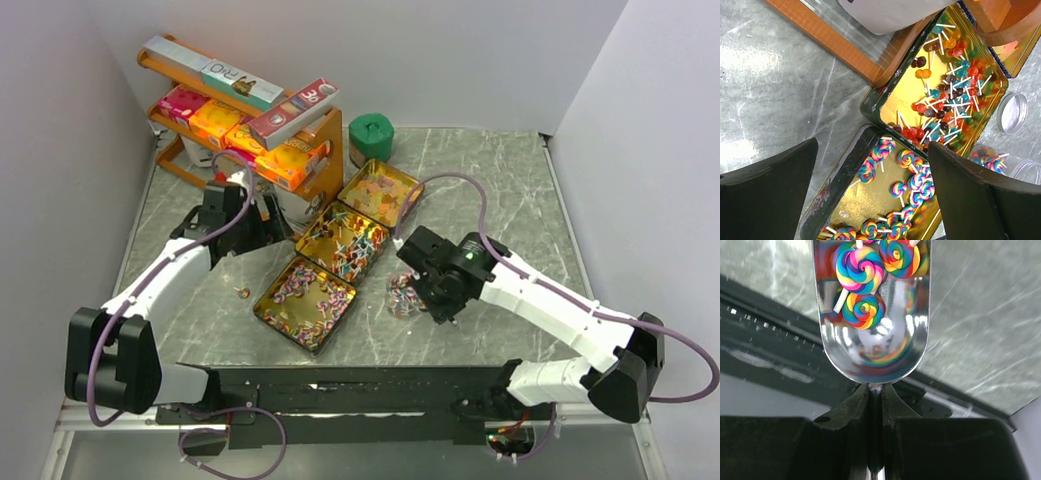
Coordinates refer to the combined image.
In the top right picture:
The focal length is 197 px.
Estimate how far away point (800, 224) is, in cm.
24.4
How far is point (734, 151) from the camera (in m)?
0.204
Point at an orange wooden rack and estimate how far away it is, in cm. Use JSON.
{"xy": [830, 40], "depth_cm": 20.3}
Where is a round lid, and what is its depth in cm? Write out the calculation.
Location: (1012, 113)
Opposite edges: (1007, 133), (1017, 92)
Span in the image = sqrt((1017 - 1007)**2 + (133 - 92)**2) = 42 px
Real span ~ 8.6 cm
Distance from the camera = focal length * real span / span in the image = 197 * 8.6 / 42 = 40.3 cm
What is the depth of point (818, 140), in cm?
24.1
